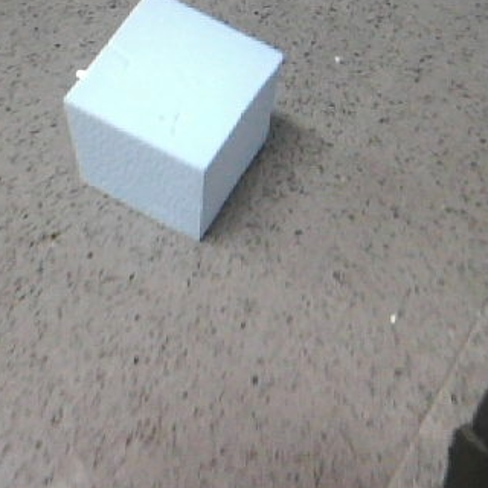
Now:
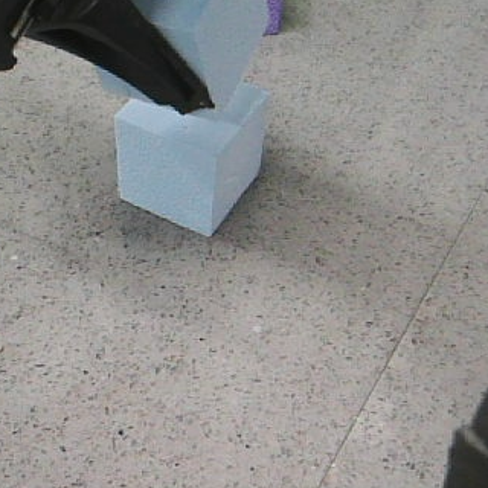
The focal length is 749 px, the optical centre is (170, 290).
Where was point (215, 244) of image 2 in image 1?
[206, 252]
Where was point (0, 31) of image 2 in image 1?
moved
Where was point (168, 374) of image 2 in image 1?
[141, 450]
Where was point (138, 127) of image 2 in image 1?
[97, 117]
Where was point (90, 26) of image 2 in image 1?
moved
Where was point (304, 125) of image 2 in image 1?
[329, 60]
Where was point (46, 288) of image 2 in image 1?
out of view
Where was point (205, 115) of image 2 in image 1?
hidden
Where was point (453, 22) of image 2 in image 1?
out of view
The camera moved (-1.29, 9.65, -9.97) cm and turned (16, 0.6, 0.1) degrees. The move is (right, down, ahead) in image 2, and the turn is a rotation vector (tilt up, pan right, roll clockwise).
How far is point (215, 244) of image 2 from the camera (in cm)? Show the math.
Same point in image 1: (206, 252)
Lens distortion: small
With the camera's turn undone = (206, 252) rotated by (-16, -0.6, -0.1) degrees = (199, 464)
Disparity in y = 464 - 244 = 220 px
Pixels from centre = 464 - 290 = 174 px
Depth = (focal length * move down - pixels from centre * move ahead) / disparity = (749 * 9.65 - 174 * (-9.97)) / 220 = (7227.85 - (-1734.78)) / 220 = 8962.63 / 220 = 40.7 cm
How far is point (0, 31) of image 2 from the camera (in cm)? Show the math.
Same point in image 1: it moved, so can't triangulate
Depth: about 27.8 cm
